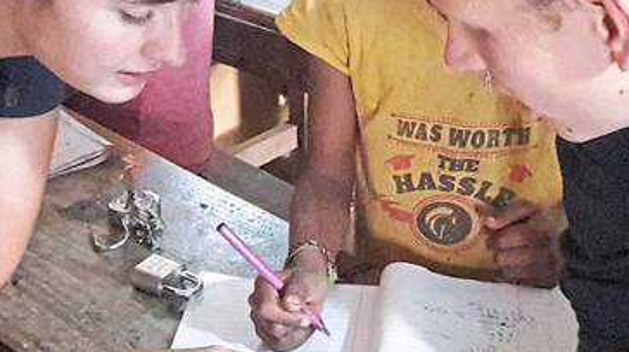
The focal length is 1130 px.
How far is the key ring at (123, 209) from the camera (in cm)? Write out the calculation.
Endpoints: (125, 155), (125, 245)
True size ≈ 10.5 cm
Size in pixels = 245 - 155 = 90 px
Depth = focal length × true size / size in pixels = 1130 × 10.5 / 90 = 131.8 cm
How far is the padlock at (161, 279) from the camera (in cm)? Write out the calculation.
Endpoints: (134, 265), (198, 291)
True size ≈ 7.3 cm
Size in pixels = √((198 - 134)² + (291 - 265)²) = 69 px
Depth = focal length × true size / size in pixels = 1130 × 7.3 / 69 = 119.6 cm
